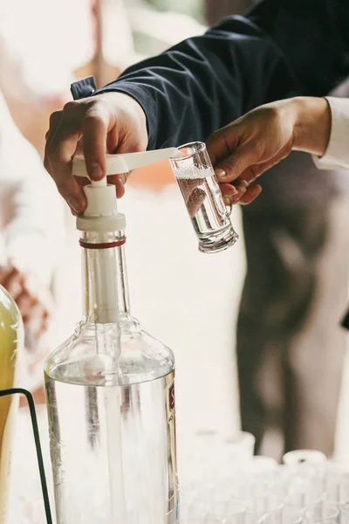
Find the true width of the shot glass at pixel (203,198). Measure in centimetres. 3.5
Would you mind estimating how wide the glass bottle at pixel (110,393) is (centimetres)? 11.5
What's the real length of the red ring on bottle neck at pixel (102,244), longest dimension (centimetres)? 3.7
